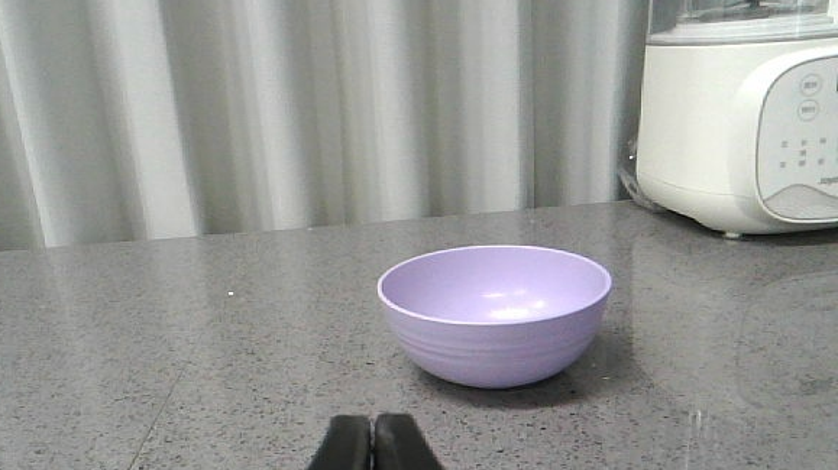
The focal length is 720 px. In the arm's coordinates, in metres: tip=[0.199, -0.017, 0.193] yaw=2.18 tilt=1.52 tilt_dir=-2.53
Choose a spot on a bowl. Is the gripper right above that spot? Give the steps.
Bowl: at (479, 307)
Where the gripper would land: below the image
Gap right in the image ≈ 0.065 m
Gap up in the image ≈ 0.335 m
Image right, in the arm's axes = (cos(yaw), sin(yaw)) = (cos(2.18), sin(2.18)) = (-0.572, 0.820)
Image up, in the arm's axes = (-sin(yaw), cos(yaw)) = (-0.820, -0.572)
Move = gap right * image right + gap up * image up = 0.065 * (-0.572, 0.820) + 0.335 * (-0.820, -0.572) = (-0.312, -0.138) m
New position = tip + move = (0.199, -0.017) + (-0.312, -0.138) = (-0.113, -0.155) m
Distance to move = sqrt((-0.312)^2 + (-0.138)^2) = 0.341 m
Lined up (within 0.02 m)? 0.341 >= 0.02, so no
